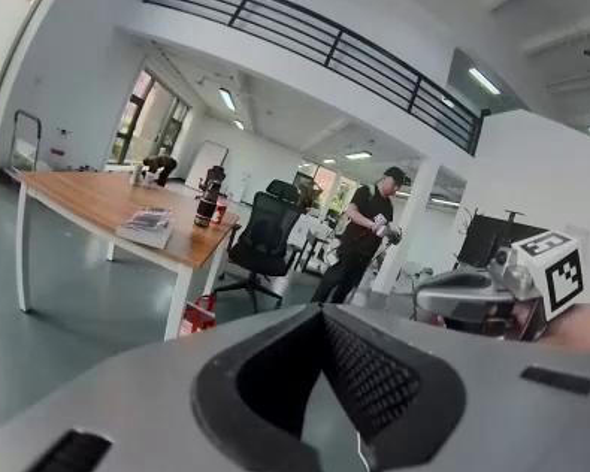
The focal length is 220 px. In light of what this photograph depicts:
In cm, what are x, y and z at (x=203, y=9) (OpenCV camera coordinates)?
(-147.1, -322.6, 221.9)

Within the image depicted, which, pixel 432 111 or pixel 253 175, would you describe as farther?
pixel 253 175

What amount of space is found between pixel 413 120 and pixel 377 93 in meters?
0.712

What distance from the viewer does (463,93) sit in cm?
334.9

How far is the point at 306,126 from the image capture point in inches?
192.88

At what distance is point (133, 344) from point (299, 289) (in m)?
1.935

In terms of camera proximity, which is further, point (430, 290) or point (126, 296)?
point (126, 296)

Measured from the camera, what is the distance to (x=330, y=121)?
4074mm

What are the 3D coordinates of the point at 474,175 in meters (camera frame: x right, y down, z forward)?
(3.115, -0.949, 3.123)

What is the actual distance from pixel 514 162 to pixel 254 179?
6.573m

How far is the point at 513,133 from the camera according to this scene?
2.411 m

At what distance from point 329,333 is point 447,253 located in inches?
159.21

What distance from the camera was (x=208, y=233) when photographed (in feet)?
3.751

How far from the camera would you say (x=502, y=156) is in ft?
8.476

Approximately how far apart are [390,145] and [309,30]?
8.471 ft

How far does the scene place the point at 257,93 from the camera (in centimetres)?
399.0

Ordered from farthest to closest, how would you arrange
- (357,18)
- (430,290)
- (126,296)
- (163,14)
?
(357,18) → (163,14) → (126,296) → (430,290)

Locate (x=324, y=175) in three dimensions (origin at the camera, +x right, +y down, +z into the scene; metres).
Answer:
(0.859, -1.744, 6.314)

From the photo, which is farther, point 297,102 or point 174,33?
point 297,102

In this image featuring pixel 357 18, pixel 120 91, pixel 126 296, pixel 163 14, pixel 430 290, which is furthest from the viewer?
pixel 120 91

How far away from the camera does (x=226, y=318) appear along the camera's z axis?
1.791 m

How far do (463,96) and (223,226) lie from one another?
5257 mm

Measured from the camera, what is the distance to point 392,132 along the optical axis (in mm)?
2907
